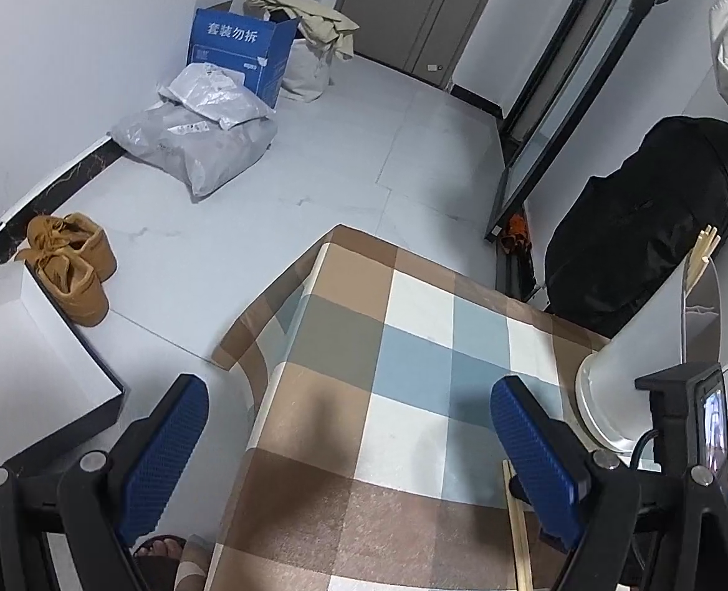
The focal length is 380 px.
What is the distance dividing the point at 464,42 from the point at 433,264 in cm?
226.2

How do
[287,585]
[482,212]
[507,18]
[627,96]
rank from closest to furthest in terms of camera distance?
[287,585] < [627,96] < [482,212] < [507,18]

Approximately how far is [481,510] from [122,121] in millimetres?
1128

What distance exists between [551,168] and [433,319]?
115.0 centimetres

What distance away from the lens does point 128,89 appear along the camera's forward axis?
786mm

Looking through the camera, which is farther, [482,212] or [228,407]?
[482,212]

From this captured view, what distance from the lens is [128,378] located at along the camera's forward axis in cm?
58.1

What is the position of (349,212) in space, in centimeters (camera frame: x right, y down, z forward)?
(-4.1, -23.4, 106.9)

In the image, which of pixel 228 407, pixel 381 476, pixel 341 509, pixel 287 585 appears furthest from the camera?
pixel 228 407

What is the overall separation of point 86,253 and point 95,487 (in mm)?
726

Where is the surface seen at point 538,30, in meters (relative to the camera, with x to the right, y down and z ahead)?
(1.082, -1.579, 1.737)

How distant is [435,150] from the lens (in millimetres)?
1532

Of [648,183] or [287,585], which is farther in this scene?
[648,183]

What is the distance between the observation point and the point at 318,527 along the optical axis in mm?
192

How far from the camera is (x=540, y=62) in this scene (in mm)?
1655

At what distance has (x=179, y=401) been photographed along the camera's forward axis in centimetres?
9.1

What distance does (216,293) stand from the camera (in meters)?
0.759

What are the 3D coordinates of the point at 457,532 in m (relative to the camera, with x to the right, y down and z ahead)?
(0.063, 0.158, 0.216)

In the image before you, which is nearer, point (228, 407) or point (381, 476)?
point (381, 476)

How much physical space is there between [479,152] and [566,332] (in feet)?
5.069

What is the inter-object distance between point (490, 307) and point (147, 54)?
106.1 centimetres

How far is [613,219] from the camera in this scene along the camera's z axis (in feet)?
1.818

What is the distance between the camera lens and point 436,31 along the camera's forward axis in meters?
1.939
